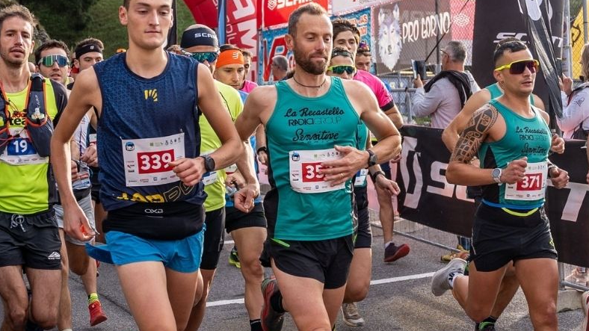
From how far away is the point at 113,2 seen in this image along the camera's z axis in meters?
62.9

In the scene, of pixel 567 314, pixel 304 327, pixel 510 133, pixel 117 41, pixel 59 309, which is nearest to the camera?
pixel 304 327

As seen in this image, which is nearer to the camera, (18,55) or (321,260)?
(321,260)

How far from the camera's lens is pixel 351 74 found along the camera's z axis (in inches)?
287

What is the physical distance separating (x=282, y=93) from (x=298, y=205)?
0.52 meters

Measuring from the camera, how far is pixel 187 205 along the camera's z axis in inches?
178

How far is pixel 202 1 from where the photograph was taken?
18.5 meters

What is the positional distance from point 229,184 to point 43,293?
5.93 feet

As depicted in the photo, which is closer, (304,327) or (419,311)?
(304,327)

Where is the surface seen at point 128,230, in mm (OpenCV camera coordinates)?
(-712, 278, 4417)

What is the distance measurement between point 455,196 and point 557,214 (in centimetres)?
145

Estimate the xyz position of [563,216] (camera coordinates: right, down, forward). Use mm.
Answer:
(1959, 370, 7317)

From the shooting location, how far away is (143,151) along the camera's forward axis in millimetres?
4462

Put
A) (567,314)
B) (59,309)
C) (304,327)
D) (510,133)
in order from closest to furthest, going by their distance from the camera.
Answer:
(304,327) < (510,133) < (59,309) < (567,314)

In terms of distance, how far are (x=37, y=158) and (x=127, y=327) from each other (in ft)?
6.75

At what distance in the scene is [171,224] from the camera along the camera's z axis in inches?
175

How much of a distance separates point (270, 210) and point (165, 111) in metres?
0.98

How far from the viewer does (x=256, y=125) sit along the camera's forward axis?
4.79 metres

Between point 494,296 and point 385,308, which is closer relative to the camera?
point 494,296

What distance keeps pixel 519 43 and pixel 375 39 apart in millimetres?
9574

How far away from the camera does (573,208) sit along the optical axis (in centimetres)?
723

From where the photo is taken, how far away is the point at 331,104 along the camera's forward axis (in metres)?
4.66

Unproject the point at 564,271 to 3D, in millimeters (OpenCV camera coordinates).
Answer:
(2135, 837, 7947)
